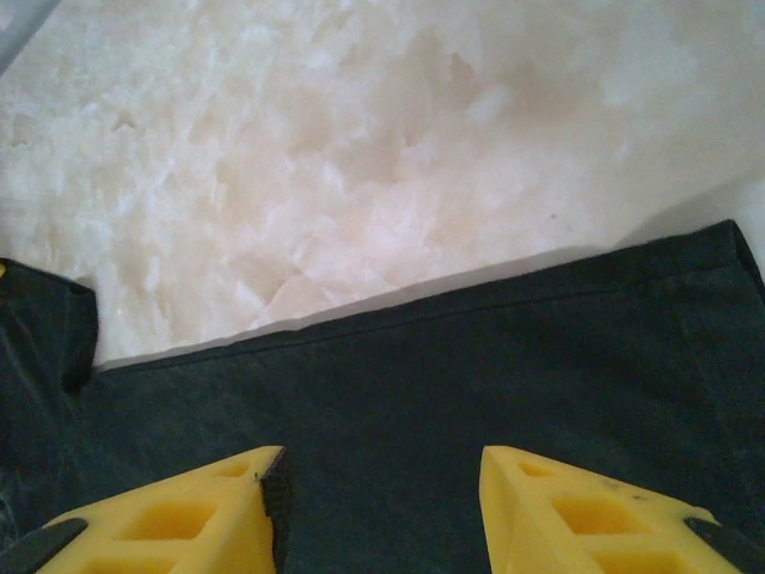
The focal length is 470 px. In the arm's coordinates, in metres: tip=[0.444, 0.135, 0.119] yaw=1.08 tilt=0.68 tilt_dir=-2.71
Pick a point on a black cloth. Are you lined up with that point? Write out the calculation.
Black cloth: pixel (614, 365)
Spot straight below the gripper: (532, 369)
Error right in the image ≈ 0.028 m
Error up in the image ≈ 0.005 m
Image right, in the arm's axes = (cos(yaw), sin(yaw)) = (cos(1.08), sin(1.08)) = (0.471, 0.882)
Image up, in the arm's axes = (-sin(yaw), cos(yaw)) = (-0.882, 0.471)
Move = error right · image right + error up · image up = 0.028 · (0.471, 0.882) + 0.005 · (-0.882, 0.471) = (0.009, 0.027) m
Goal = tip + move = (0.444, 0.135) + (0.009, 0.027) = (0.453, 0.162) m
Distance to move = √(0.009² + 0.027²) = 0.028 m
Lined up (within 0.02 m)? 0.028 ≥ 0.02, so no
